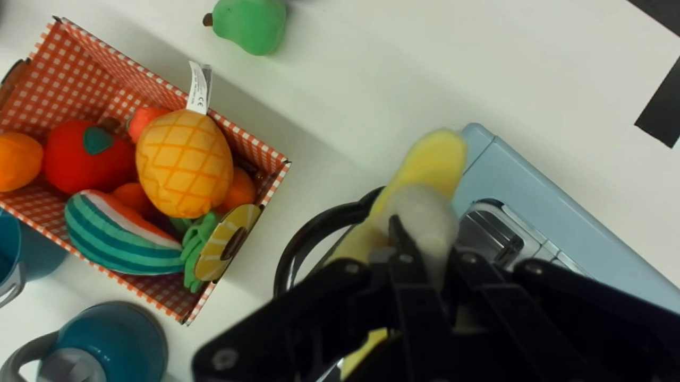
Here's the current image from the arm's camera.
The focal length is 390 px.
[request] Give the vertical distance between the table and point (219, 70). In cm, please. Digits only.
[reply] 0.0
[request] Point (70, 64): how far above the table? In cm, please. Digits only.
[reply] 6.1
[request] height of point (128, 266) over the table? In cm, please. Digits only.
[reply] 11.9
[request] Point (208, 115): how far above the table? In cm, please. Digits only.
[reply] 9.6
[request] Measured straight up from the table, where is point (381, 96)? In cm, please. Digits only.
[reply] 0.0
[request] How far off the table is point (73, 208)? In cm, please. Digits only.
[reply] 10.2
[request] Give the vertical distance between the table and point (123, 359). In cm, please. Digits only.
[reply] 6.5
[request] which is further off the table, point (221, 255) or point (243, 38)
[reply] point (221, 255)
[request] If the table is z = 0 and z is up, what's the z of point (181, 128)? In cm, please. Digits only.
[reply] 12.3
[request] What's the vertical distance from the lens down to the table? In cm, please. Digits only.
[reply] 44.9
